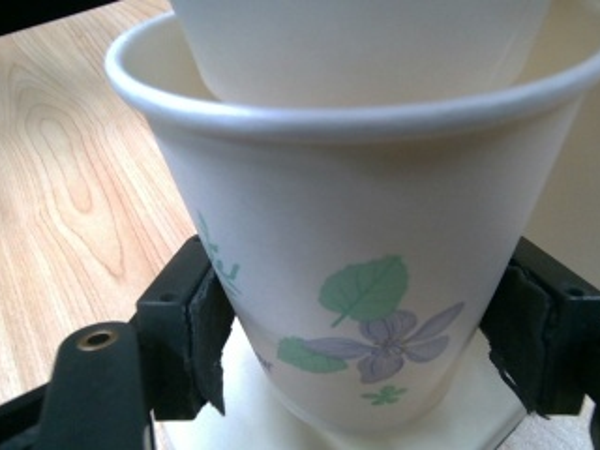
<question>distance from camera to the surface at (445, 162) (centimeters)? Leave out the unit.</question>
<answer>4.0</answer>
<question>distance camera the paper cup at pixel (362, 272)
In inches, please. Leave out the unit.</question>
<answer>2.0</answer>
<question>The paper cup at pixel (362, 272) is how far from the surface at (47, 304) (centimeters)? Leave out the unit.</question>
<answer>15.2</answer>
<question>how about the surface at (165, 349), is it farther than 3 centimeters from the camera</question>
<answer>Yep</answer>
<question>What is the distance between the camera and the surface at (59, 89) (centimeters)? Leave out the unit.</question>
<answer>27.9</answer>
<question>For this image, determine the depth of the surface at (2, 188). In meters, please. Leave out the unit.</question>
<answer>0.211</answer>
